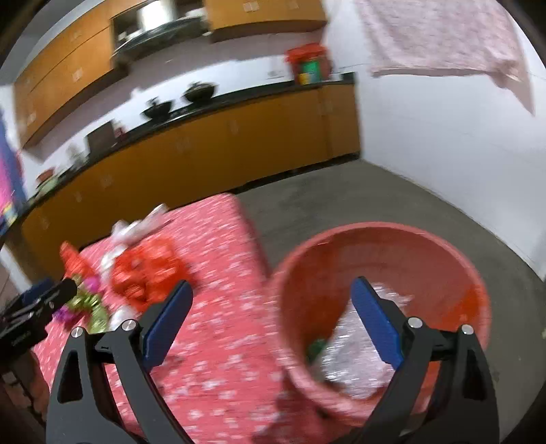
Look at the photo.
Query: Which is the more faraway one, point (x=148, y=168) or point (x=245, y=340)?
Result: Point (x=148, y=168)
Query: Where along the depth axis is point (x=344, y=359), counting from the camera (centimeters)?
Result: 24.2 centimetres
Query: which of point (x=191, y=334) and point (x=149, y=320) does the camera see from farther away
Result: Point (x=191, y=334)
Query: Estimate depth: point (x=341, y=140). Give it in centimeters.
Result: 171.2 centimetres
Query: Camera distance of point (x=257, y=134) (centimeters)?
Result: 151.9 centimetres
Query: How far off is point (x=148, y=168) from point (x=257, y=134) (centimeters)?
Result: 90.0 centimetres
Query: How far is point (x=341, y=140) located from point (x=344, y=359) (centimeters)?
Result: 181.1 centimetres
